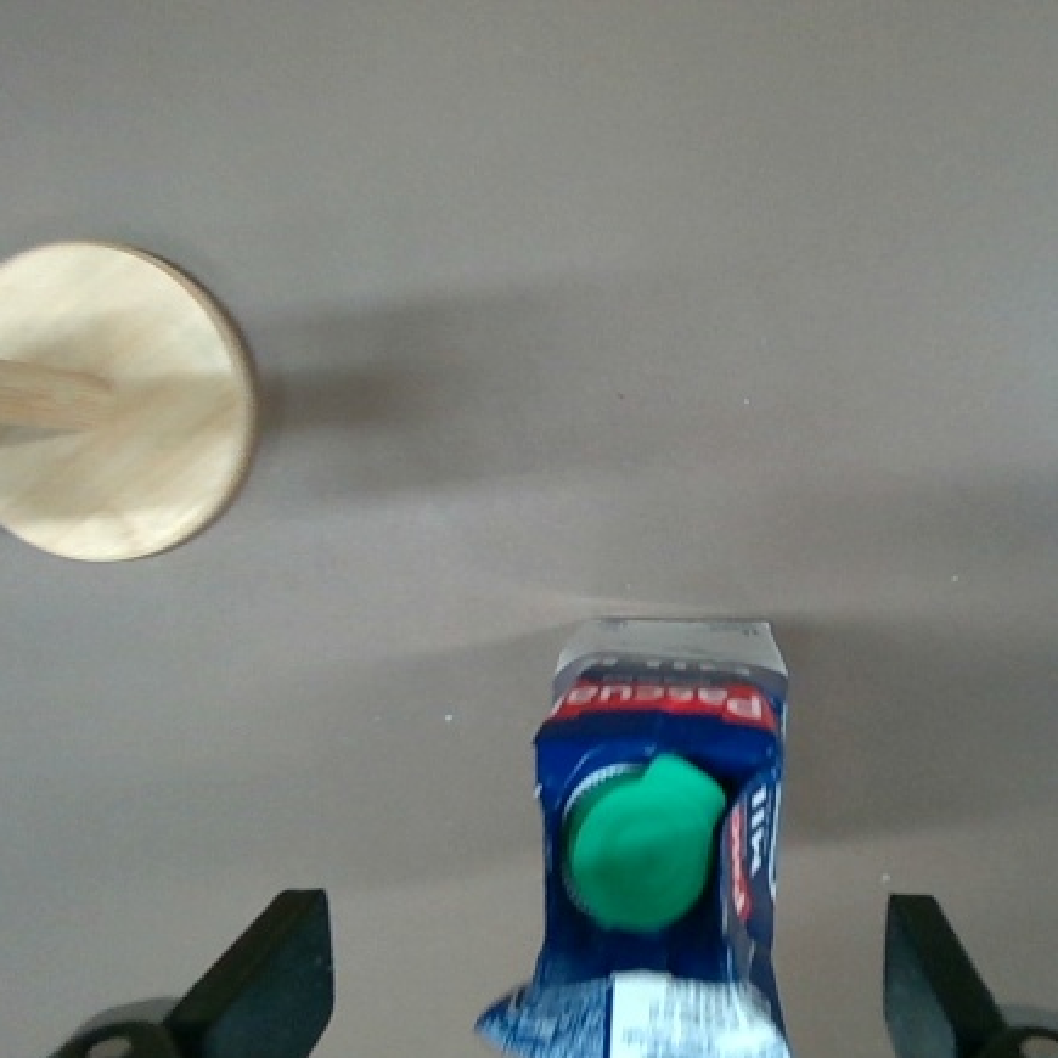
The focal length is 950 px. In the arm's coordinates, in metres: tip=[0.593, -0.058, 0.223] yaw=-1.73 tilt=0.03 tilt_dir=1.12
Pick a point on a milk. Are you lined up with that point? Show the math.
Milk: pixel (640, 840)
Spot straight below the gripper: (621, 880)
Error right in the image ≈ 0.005 m
Error up in the image ≈ 0.009 m
Image right, in the arm's axes = (cos(yaw), sin(yaw)) = (cos(-1.73), sin(-1.73)) = (-0.159, -0.987)
Image up, in the arm's axes = (-sin(yaw), cos(yaw)) = (0.987, -0.159)
Move = error right × image right + error up × image up = 0.005 × (-0.159, -0.987) + 0.009 × (0.987, -0.159) = (0.008, -0.006) m
New position = tip + move = (0.593, -0.058) + (0.008, -0.006) = (0.601, -0.064) m
Length of the move = √(0.008² + (-0.006)²) = 0.010 m
Lined up (within 0.02 m)? 0.010 < 0.02, so yes
